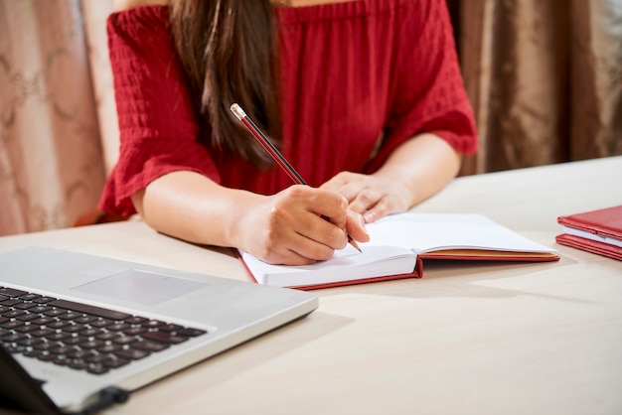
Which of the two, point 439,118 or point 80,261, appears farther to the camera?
point 439,118

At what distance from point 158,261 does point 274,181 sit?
18.2 inches

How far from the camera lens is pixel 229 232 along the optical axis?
32.5 inches

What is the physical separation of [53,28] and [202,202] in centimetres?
98

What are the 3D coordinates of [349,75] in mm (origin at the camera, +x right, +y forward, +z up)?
(71, 1277, 245)

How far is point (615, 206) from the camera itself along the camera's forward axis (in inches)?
37.0

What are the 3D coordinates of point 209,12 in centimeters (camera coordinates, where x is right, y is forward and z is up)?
(-16, 110, 31)

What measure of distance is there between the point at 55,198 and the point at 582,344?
4.84 feet

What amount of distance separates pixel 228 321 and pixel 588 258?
1.43ft

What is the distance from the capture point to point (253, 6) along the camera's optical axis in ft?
3.69

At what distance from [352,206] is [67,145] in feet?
3.48

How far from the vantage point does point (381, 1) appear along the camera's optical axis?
4.14ft

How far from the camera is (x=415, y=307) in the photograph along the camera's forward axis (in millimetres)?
649

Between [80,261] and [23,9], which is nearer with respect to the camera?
[80,261]

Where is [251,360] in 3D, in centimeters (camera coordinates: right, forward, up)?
(-5, 54, -12)

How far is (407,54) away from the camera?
1.33 metres

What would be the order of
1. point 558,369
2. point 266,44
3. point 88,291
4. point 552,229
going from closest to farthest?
point 558,369
point 88,291
point 552,229
point 266,44

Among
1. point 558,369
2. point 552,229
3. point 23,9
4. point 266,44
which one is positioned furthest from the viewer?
point 23,9

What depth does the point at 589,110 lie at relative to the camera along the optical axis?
1.74 m

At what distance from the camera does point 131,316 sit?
570 mm

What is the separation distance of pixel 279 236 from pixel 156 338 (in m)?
0.24

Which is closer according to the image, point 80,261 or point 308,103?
point 80,261

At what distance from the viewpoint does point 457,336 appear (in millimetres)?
577
